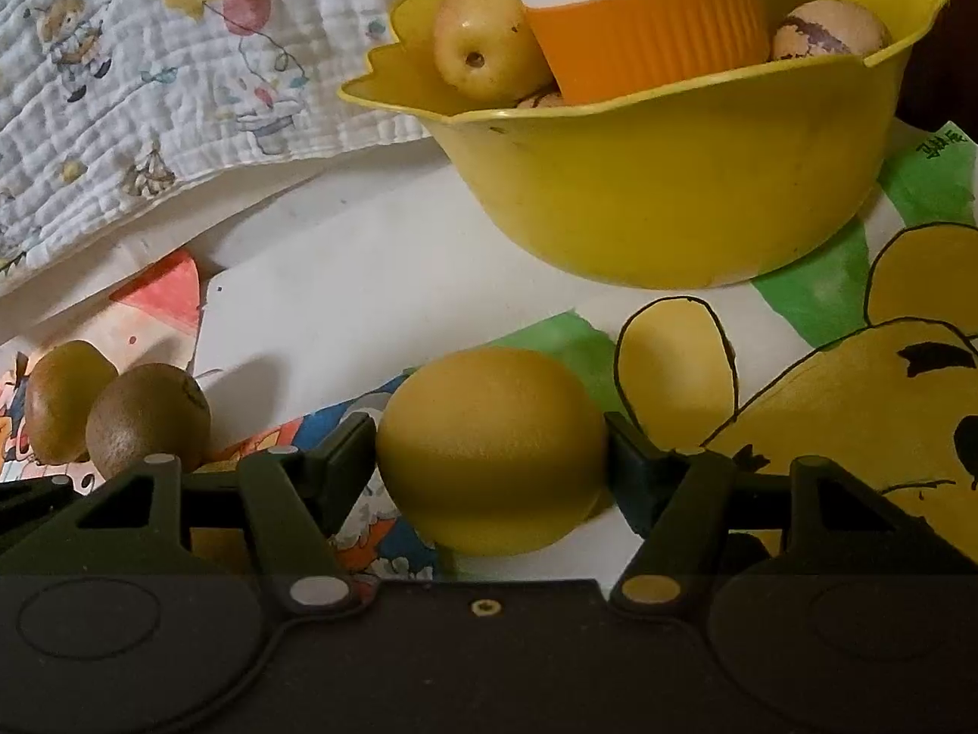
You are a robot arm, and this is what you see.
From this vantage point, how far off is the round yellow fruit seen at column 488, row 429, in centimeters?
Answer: 11.3 cm or so.
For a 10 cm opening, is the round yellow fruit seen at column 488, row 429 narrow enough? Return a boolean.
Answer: True
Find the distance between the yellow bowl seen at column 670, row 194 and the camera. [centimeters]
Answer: 13.5 cm or so.
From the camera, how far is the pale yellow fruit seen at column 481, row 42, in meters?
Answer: Roughly 0.195 m from the viewpoint.
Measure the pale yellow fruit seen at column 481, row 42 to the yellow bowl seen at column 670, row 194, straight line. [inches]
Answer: It's about 4.0 in.
